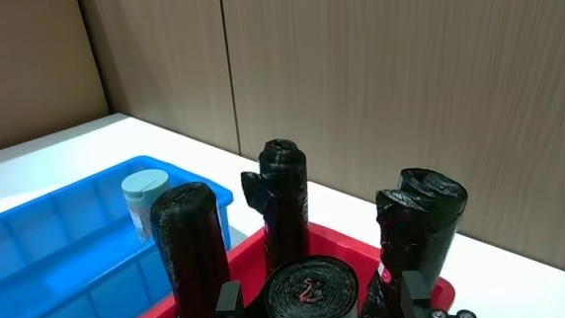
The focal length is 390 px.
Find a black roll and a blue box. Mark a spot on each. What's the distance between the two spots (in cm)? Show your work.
Black roll: pixel (184, 215), depth ≈ 23.3 cm
Blue box: pixel (50, 239), depth ≈ 43.3 cm
Gap in the image plane ≈ 22.4 cm
Depth gap = 43.3 − 23.3 = 20.0 cm
Total distance = √(gap in the image plane² + depth gap²) = √(22.4² + 20.0²) = 30.0 cm
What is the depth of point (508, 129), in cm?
38.9
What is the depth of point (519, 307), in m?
0.368
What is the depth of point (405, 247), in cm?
25.8
